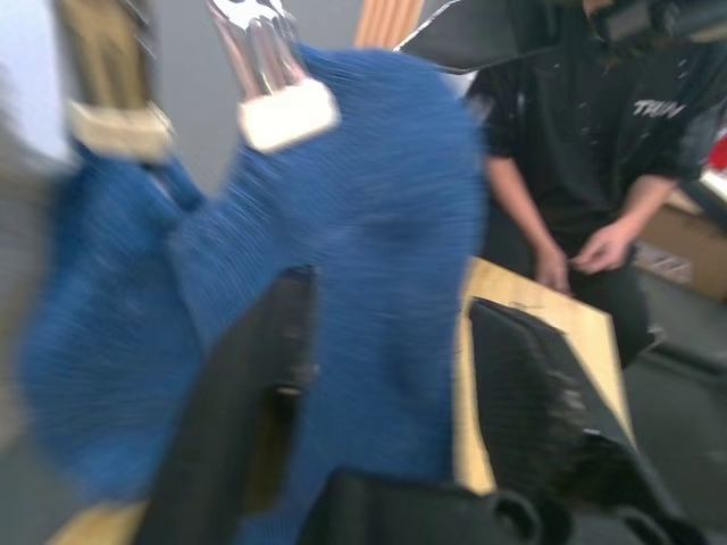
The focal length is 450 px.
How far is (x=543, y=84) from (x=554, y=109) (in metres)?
0.052

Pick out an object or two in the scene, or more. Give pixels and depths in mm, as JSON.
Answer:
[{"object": "black shirt", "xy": [591, 148], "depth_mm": 873}]

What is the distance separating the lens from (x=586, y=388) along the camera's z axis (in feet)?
0.228

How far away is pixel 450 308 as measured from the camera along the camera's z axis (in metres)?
0.108

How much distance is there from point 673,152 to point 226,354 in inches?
40.92

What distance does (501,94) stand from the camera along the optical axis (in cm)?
86.8

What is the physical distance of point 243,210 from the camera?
0.126 meters

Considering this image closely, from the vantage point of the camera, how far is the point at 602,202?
895 mm

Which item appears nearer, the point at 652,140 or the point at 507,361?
the point at 507,361

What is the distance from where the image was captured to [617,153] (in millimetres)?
867

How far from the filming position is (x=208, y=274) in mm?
117

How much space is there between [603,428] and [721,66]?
103.0 cm

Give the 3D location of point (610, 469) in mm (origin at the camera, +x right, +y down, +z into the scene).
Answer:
(34, 27, 62)

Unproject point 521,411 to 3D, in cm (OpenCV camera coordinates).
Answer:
(2.7, 2.3, 7.5)

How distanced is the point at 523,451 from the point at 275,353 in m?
0.043

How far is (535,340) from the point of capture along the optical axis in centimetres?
7.8

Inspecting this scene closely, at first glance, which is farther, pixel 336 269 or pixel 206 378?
pixel 336 269

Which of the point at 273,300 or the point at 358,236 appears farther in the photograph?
the point at 358,236
